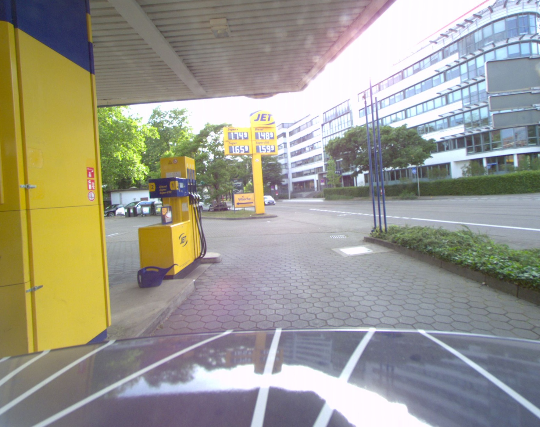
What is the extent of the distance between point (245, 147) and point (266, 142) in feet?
5.70

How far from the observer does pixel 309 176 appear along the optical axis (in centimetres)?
7274

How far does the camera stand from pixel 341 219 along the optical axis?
56.7 feet

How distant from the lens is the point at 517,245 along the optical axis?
7.38 m

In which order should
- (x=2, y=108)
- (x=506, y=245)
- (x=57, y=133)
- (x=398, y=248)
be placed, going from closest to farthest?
(x=2, y=108) → (x=57, y=133) → (x=398, y=248) → (x=506, y=245)

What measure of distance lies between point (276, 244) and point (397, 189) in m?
30.6

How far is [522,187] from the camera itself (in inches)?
915

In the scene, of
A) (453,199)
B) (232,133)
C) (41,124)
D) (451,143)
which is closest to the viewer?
(41,124)

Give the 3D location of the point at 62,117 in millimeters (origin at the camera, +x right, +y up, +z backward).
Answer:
(-1792, 832, -2402)

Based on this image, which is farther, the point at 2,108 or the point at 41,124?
the point at 41,124

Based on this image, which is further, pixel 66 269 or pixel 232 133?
pixel 232 133

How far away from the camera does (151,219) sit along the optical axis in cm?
2407

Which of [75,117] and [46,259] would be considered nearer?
[46,259]

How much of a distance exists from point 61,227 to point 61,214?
0.11 meters

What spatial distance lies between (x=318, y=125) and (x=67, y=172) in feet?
224

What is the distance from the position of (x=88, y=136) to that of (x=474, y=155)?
41.4m

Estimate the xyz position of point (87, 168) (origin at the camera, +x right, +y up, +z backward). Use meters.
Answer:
(-1.67, 0.41, -2.58)

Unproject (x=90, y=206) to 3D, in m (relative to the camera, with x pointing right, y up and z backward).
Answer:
(-1.69, 0.08, -2.68)

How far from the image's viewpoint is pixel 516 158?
2973cm

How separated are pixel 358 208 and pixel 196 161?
47.4 ft

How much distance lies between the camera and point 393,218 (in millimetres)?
15231

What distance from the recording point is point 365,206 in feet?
82.9

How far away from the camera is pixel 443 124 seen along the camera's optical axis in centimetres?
3759
